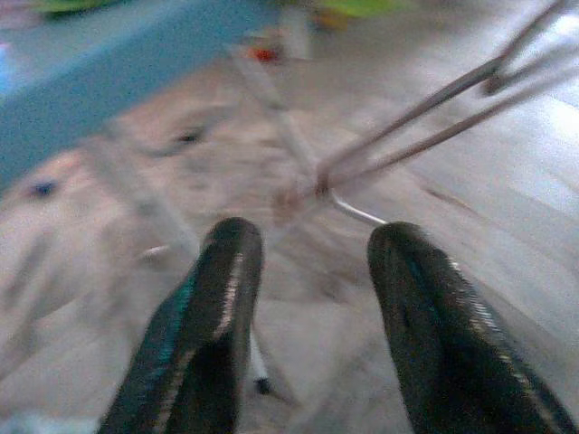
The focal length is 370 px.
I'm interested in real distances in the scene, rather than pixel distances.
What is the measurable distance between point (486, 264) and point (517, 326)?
0.145 m

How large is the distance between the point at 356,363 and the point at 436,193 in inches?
19.08

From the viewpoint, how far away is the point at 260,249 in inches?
3.68

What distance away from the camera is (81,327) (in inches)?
39.01

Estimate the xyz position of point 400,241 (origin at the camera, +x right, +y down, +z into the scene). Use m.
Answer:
(0.025, 0.005, 0.085)

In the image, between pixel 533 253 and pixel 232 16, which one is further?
pixel 533 253

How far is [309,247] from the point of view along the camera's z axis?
961mm

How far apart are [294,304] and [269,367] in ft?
0.502

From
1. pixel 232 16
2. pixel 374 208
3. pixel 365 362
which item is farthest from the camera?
pixel 374 208

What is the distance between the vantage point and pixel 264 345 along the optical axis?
84.9 centimetres

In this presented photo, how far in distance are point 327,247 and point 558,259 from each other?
520 millimetres

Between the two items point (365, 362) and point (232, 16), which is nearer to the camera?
point (232, 16)

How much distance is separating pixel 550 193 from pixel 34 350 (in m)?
1.393

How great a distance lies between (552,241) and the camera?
0.833m

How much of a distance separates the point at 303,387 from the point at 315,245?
13.42 inches

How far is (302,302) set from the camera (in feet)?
2.893

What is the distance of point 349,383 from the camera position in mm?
775

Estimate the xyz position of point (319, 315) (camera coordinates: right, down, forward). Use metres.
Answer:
(0.060, 0.226, 0.857)

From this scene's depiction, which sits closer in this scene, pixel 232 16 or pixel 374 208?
pixel 232 16

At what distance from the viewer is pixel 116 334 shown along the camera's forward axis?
94.9 cm

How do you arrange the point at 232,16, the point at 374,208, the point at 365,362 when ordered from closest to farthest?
the point at 232,16, the point at 365,362, the point at 374,208

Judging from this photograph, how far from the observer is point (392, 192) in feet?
3.289

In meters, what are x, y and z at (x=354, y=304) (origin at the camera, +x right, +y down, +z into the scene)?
(0.139, 0.199, 0.851)
